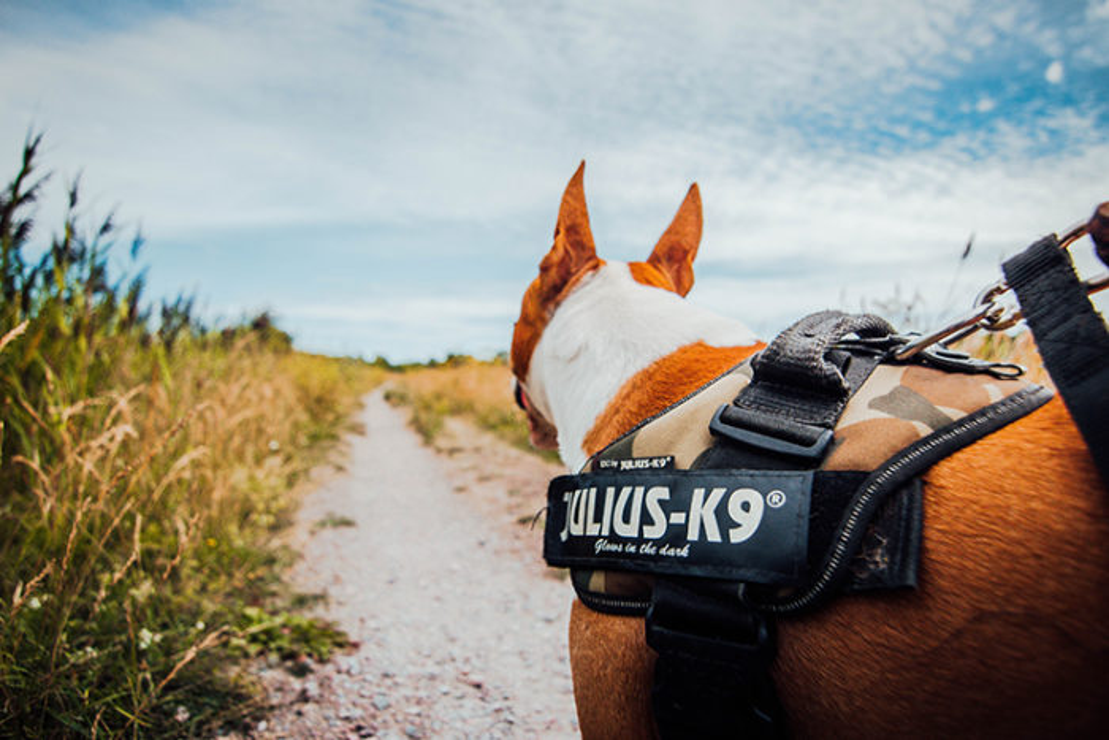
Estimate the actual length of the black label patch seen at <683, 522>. 11.0 cm.
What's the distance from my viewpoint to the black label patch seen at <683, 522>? 26.9 cm.
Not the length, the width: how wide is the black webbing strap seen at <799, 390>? 4.4 cm.
